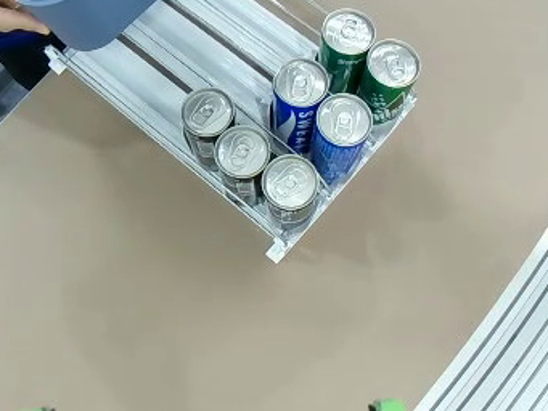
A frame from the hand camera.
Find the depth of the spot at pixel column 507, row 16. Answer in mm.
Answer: 710 mm
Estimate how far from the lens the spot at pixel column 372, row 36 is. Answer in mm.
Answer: 543 mm
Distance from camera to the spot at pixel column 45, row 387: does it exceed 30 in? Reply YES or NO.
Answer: NO
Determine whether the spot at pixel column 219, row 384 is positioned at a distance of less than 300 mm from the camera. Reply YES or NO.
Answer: NO
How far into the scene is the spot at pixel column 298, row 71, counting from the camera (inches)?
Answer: 20.9 in
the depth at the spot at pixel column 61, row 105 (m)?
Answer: 0.673 m
